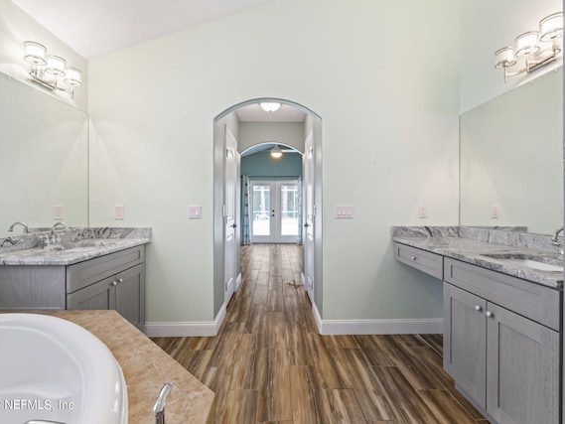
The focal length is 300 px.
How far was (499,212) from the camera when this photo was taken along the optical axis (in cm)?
232

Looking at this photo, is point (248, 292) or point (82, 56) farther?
point (248, 292)

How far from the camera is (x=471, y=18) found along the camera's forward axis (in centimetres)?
258

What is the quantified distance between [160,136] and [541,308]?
2.73m

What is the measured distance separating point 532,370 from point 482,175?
166 centimetres

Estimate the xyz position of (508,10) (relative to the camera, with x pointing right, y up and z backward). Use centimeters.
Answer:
(168, 150, -225)

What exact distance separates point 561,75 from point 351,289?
80.4 inches

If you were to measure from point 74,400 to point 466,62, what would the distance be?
11.0 ft

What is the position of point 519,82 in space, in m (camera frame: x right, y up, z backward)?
(1.68, 0.91, -2.15)

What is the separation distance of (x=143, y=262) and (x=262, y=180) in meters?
6.77

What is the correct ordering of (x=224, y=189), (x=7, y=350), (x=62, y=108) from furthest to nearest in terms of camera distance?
(x=224, y=189), (x=62, y=108), (x=7, y=350)

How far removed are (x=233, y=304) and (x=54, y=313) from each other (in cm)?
220

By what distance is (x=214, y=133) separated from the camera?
2700 mm

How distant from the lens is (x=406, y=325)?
2.71 meters

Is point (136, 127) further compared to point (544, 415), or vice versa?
point (136, 127)

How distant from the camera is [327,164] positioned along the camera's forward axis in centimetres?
267

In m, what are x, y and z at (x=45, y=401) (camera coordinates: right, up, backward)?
(-0.75, -0.60, -0.96)

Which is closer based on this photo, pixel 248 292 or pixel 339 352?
pixel 339 352

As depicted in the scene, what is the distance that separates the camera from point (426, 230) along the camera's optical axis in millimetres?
2694

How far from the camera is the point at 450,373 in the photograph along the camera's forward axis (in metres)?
1.87

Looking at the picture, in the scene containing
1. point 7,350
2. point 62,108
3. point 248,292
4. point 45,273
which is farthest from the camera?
point 248,292

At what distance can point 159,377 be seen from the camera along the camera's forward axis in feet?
2.94

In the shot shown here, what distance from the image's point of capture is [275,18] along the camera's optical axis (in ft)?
8.71
